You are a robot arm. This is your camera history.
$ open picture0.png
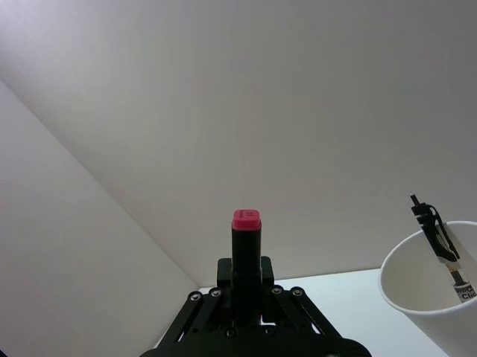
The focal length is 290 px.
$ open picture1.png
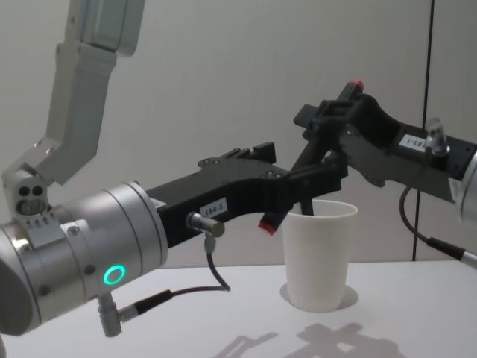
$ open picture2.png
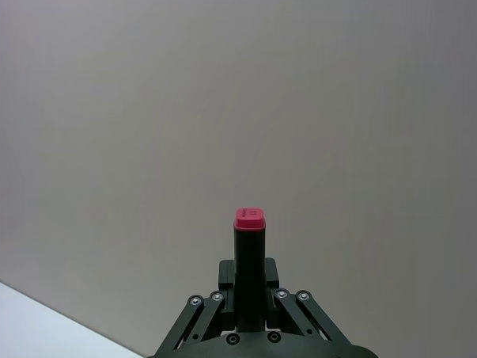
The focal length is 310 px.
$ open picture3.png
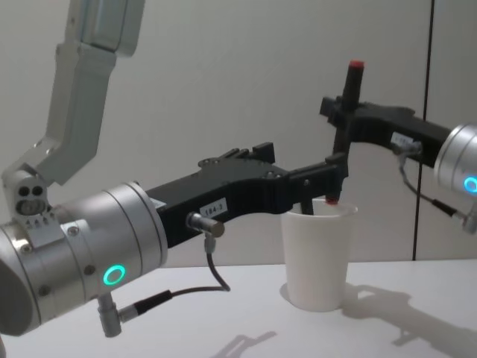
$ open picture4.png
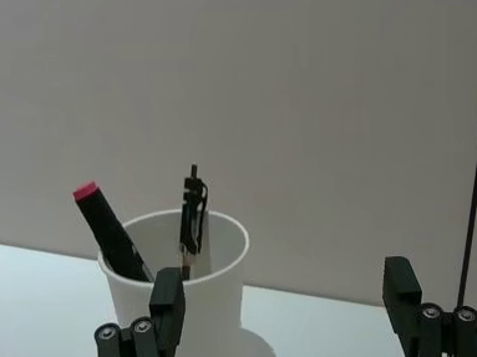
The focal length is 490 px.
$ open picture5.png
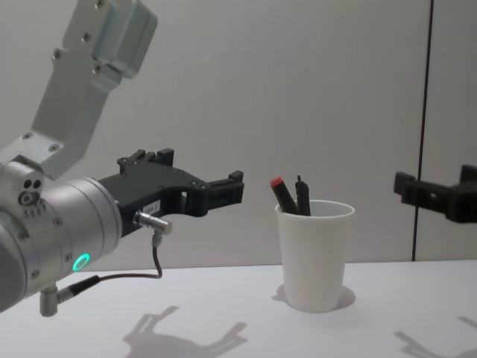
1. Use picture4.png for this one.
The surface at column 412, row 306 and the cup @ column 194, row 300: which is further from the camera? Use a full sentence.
Given the surface at column 412, row 306 and the cup @ column 194, row 300, the farther one from the lens is the cup @ column 194, row 300.
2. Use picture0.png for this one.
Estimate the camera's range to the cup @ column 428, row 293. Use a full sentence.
As far as I can tell, the cup @ column 428, row 293 is 241 millimetres from the camera.
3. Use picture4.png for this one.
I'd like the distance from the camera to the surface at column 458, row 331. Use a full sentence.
The z-distance from the camera to the surface at column 458, row 331 is 133 millimetres.
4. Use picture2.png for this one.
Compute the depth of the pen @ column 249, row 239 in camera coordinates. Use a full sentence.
The pen @ column 249, row 239 is at a depth of 125 millimetres.
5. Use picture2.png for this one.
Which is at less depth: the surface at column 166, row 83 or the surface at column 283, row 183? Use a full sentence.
When the surface at column 166, row 83 and the surface at column 283, row 183 are compared by distance to the camera, the closer is the surface at column 283, row 183.
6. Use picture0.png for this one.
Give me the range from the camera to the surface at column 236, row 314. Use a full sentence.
The picture puts the surface at column 236, row 314 at a depth of 147 millimetres.
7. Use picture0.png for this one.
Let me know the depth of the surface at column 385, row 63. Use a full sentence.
Seen from the camera, the surface at column 385, row 63 lies at a depth of 258 millimetres.
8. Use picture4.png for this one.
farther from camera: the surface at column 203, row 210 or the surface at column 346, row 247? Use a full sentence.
Seen from the camera, of the surface at column 203, row 210 and the surface at column 346, row 247 the further one is the surface at column 346, row 247.
